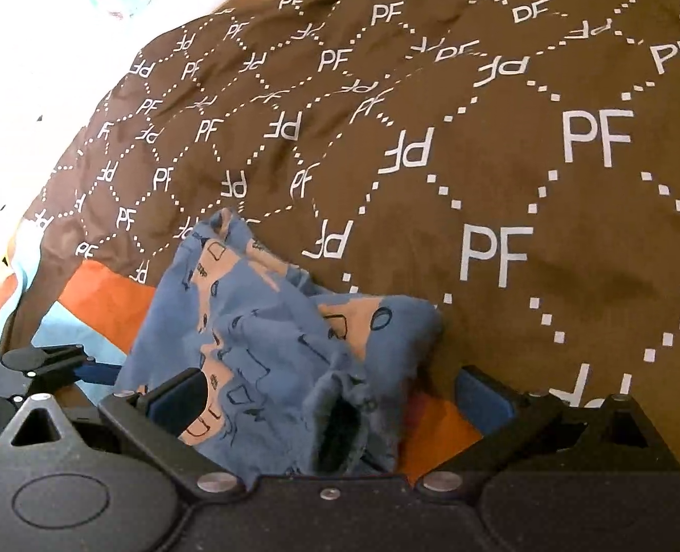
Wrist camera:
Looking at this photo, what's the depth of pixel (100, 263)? 37.7 centimeters, roughly.
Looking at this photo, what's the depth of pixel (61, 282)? 37.3 centimeters, roughly.
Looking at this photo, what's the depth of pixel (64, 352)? 25.9 centimeters, roughly.
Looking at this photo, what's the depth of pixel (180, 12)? 55.4 centimeters, roughly.
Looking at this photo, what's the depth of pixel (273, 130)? 30.5 centimeters, roughly.
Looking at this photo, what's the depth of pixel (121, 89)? 41.6 centimeters, roughly.
